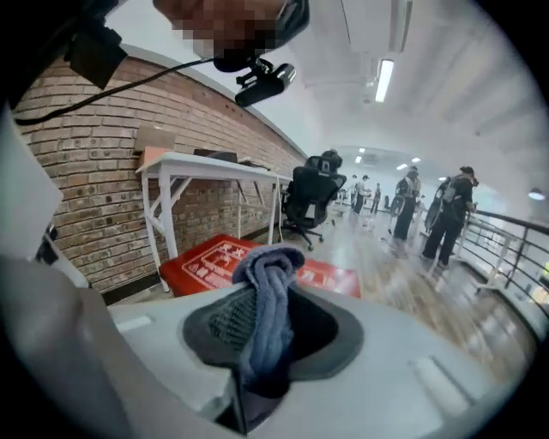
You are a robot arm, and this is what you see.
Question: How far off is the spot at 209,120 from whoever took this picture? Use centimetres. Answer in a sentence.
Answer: The camera is separated from the spot at 209,120 by 81.8cm.

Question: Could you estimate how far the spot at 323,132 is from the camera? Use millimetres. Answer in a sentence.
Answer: The z-distance from the camera to the spot at 323,132 is 3278mm.

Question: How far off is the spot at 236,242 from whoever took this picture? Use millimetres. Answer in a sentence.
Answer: In camera coordinates, the spot at 236,242 has a depth of 322mm.

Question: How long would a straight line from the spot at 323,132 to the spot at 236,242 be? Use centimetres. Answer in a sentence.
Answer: distance from the spot at 323,132 to the spot at 236,242 is roughly 423.3cm

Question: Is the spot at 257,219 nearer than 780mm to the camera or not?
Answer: No

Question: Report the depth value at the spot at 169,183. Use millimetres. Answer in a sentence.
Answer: In this image, the depth of the spot at 169,183 is roughly 328mm.

